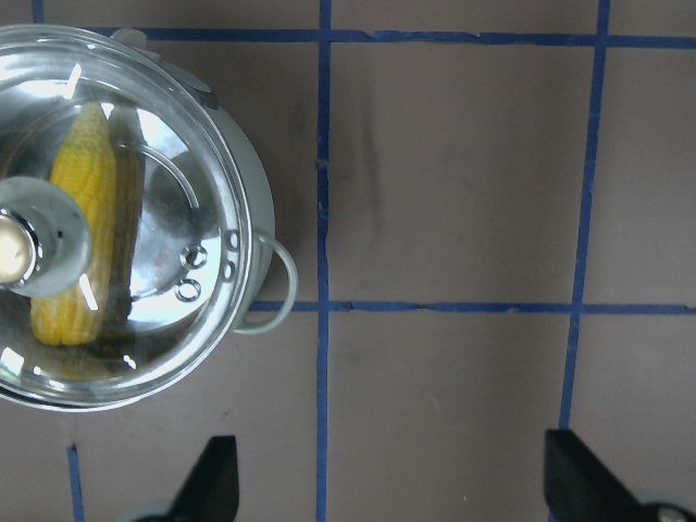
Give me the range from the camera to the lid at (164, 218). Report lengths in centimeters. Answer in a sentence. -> The lid at (164, 218) appears at a camera distance of 39.4 centimeters.
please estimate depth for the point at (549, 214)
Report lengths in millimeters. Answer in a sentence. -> The point at (549, 214) is at a depth of 457 millimeters.
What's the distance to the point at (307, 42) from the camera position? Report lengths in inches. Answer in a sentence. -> The point at (307, 42) is at a depth of 16.8 inches.
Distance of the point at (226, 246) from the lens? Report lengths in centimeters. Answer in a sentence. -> Relative to the camera, the point at (226, 246) sits at a depth of 33.5 centimeters.
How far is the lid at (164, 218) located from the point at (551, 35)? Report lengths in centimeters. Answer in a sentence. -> Taking depth into account, the lid at (164, 218) and the point at (551, 35) are 35.4 centimeters apart.
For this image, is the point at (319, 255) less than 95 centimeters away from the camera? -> yes
